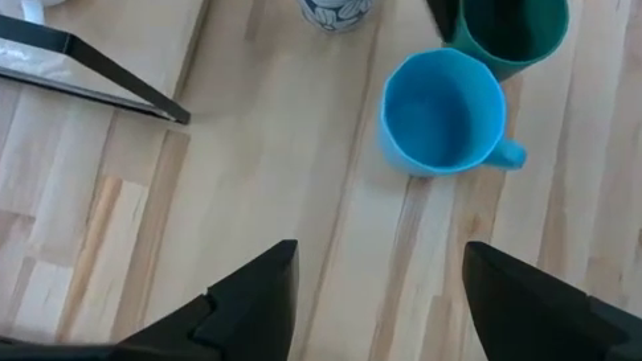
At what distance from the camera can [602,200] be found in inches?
14.97

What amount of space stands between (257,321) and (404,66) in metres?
0.257

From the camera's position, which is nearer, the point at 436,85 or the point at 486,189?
the point at 436,85

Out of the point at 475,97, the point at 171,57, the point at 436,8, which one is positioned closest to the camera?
the point at 436,8

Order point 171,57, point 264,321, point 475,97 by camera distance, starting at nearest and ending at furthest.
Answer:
point 264,321 → point 475,97 → point 171,57

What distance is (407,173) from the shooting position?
38.3cm

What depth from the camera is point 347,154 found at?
38.5 centimetres

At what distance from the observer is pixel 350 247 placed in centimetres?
37.8

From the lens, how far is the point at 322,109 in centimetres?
38.9

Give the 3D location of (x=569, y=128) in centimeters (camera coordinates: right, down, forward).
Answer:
(23.2, -4.8, 38.7)

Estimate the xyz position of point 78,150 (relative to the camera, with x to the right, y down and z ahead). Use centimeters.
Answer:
(-21.2, -2.7, 38.6)

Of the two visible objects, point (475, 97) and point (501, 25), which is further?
point (501, 25)

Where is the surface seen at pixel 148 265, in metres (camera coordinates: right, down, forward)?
(-0.148, 0.073, 0.377)

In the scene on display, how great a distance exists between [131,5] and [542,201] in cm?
39.0

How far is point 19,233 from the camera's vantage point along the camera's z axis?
0.380 m

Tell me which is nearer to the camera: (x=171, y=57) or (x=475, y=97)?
(x=475, y=97)

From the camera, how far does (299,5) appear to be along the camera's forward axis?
0.368 m

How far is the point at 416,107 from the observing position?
0.383m

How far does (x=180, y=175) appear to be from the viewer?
0.384 m

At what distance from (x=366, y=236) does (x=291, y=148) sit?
4.01 inches

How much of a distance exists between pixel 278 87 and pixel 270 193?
3.78 inches

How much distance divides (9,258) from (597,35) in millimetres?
571

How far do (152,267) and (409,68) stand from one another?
0.888 ft
